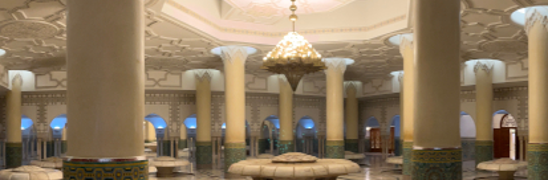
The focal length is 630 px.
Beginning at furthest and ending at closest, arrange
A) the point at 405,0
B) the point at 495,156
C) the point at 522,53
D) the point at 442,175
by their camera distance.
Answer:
the point at 495,156 > the point at 522,53 > the point at 405,0 > the point at 442,175

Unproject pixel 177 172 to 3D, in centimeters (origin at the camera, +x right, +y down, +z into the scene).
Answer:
(-214, 184, 1396)

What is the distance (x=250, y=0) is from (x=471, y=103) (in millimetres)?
9362

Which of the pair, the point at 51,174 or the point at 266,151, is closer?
the point at 51,174

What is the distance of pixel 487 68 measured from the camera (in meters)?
14.6

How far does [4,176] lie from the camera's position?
358 inches

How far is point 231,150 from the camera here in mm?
13142

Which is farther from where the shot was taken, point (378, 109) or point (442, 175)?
point (378, 109)

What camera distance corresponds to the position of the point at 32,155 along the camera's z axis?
19.5 metres

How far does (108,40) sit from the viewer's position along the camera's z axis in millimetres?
3467

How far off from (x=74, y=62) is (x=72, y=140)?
44 centimetres

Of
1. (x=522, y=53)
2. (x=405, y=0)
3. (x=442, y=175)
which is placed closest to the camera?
(x=442, y=175)

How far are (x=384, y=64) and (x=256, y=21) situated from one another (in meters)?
4.56

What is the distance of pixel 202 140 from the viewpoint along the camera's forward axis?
1539cm

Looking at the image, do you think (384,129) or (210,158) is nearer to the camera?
(210,158)

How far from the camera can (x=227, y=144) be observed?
13.1 m

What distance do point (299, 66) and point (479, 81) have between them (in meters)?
6.90

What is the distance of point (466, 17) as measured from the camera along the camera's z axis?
9873mm

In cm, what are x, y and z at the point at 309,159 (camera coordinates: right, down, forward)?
(49, 94, 841)

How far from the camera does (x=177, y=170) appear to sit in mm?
14912

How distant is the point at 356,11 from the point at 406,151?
313cm

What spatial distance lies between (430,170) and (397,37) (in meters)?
6.90

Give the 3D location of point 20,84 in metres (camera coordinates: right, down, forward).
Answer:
(-6.45, -0.15, 16.09)
